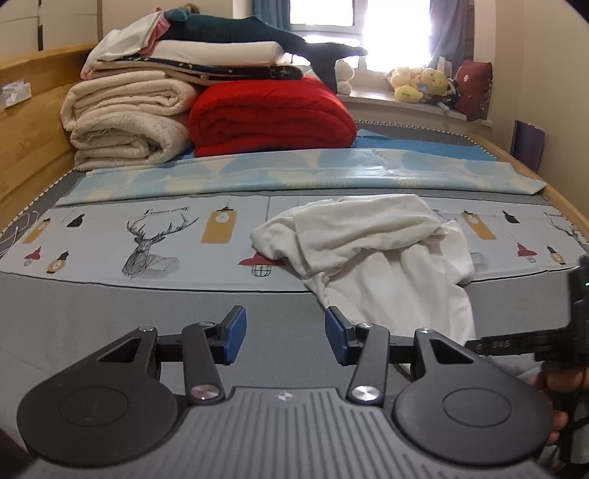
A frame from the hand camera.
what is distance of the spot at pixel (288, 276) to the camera 45.2 cm
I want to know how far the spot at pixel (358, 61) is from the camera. 181.3 cm
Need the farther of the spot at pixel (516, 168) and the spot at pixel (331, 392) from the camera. the spot at pixel (516, 168)
